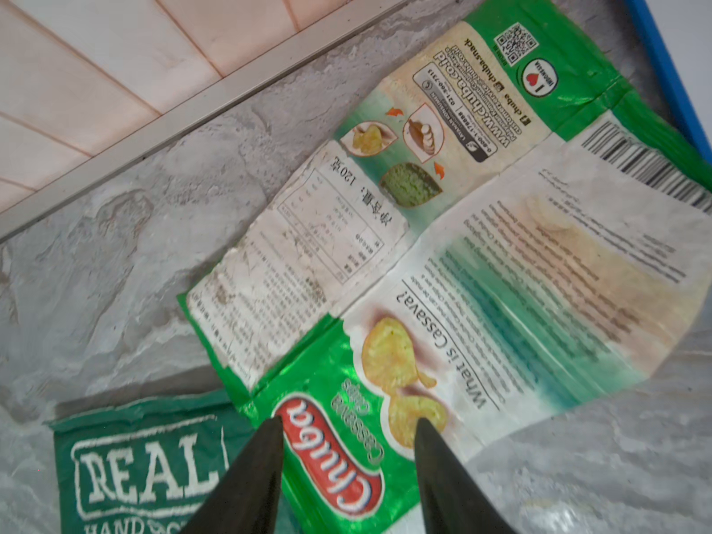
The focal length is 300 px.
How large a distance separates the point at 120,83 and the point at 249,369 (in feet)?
0.68

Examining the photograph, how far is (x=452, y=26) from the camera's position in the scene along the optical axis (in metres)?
0.18

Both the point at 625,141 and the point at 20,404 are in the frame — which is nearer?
the point at 625,141

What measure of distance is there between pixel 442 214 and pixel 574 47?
0.11 meters

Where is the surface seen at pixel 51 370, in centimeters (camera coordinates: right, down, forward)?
(-24.2, 7.7, 23.1)

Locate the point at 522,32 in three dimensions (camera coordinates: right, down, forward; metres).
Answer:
(0.095, -0.125, 0.171)

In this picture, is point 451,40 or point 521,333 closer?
point 521,333

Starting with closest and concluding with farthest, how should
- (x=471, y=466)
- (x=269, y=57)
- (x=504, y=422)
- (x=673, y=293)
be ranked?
(x=673, y=293)
(x=504, y=422)
(x=471, y=466)
(x=269, y=57)

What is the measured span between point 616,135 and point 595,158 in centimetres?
1.5

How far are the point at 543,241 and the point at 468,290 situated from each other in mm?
41

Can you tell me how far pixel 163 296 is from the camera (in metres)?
0.21

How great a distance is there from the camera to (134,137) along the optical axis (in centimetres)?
23.2

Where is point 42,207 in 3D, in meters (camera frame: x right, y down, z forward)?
(-0.265, -0.047, 0.244)

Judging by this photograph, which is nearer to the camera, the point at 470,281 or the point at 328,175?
the point at 470,281

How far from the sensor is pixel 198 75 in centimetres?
21.7

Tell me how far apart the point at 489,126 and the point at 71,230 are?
0.32m

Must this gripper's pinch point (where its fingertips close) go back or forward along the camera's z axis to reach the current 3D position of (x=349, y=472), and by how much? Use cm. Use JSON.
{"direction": "forward", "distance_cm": 6.7}

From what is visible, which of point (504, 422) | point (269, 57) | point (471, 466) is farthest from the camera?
point (269, 57)

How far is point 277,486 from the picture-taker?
70mm

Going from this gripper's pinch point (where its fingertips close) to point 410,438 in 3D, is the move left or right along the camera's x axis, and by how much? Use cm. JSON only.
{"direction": "right", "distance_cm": 3.2}

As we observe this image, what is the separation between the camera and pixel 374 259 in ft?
0.59

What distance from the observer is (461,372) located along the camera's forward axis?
0.540 ft

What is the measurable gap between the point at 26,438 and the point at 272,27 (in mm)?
352

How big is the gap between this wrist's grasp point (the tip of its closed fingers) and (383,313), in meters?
0.08

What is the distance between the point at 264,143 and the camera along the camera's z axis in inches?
7.98

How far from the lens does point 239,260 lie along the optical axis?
0.600 feet

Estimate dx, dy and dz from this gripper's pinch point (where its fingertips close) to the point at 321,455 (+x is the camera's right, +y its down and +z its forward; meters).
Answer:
(-0.017, 0.046, 0.067)
